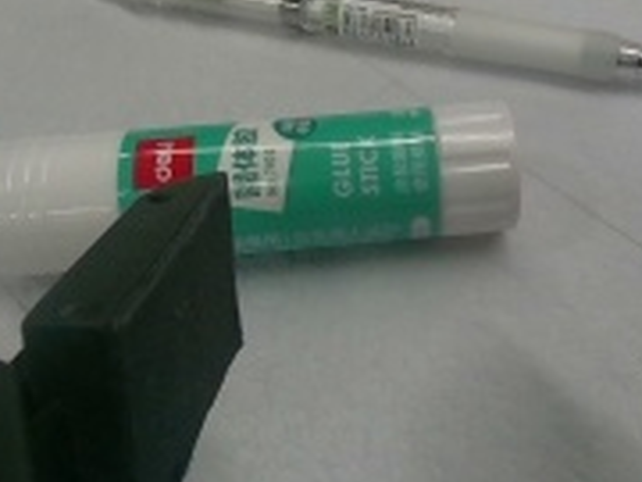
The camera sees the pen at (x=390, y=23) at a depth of 18 cm.
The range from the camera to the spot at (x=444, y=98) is 18 cm.
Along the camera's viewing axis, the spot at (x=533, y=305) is 14 cm out.
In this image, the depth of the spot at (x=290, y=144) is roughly 14 cm.
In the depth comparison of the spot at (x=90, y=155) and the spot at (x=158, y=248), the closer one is the spot at (x=158, y=248).
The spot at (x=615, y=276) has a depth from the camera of 15 cm.
